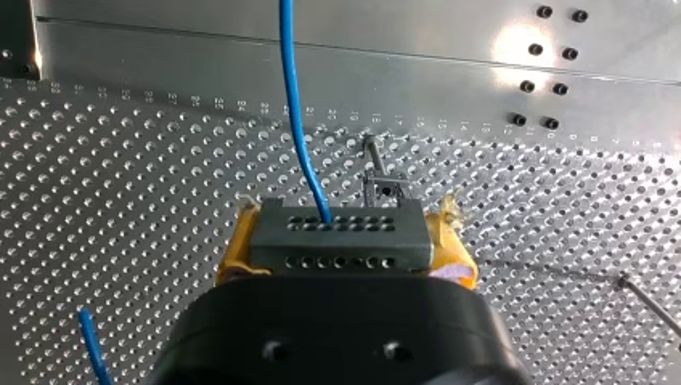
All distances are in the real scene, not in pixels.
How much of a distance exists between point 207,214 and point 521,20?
1.077 feet

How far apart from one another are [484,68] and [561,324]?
0.291m

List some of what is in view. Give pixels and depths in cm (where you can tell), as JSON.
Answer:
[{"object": "thin blue cable", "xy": [297, 121]}, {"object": "dark grey block-shaped connector", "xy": [322, 259], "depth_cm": 11.4}]

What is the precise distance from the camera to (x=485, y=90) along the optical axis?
42.4 centimetres

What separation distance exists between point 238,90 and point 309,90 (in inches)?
2.43

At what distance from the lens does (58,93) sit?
41.9 cm

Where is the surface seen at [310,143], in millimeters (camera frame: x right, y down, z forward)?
(-26, -51, 439)

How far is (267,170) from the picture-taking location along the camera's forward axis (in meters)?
0.448

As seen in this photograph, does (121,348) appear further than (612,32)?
Yes

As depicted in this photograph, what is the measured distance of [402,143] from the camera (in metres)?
0.440

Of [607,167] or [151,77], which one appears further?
[607,167]

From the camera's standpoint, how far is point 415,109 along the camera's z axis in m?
0.429

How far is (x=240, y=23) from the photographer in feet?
1.311

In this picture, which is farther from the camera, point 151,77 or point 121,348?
point 121,348

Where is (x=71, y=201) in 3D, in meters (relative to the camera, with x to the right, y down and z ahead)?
(-0.254, 0.002, 0.459)

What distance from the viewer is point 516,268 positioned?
49.1cm

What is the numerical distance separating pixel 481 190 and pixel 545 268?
4.54 inches

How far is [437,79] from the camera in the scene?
0.419 metres
